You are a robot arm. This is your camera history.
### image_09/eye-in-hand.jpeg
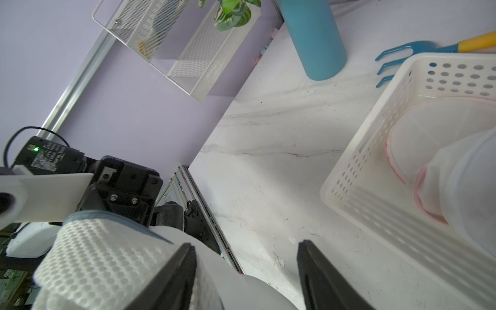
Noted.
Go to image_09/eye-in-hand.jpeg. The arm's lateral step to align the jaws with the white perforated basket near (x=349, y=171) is 17 cm right.
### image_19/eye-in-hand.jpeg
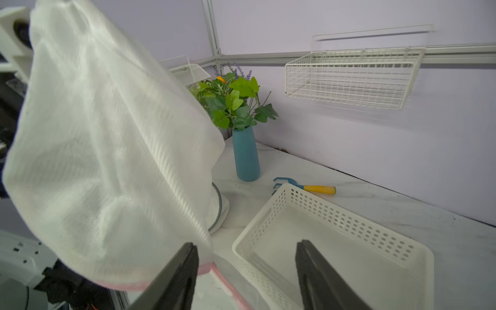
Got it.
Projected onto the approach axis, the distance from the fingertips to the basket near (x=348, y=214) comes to 27 cm.
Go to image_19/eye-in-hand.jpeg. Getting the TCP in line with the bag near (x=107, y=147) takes 10 cm left and 3 cm up.
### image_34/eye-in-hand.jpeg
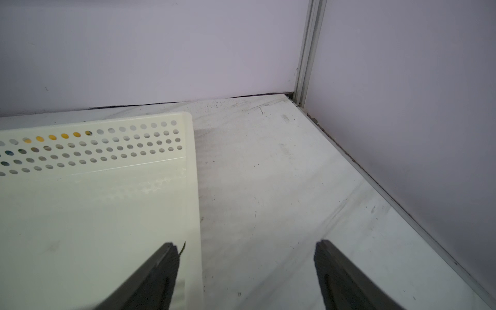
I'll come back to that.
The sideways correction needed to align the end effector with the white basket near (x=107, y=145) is 22 cm left.
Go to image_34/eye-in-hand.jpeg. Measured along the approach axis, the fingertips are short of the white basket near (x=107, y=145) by 18 cm.
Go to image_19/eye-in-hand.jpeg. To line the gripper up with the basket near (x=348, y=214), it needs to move 26 cm right.
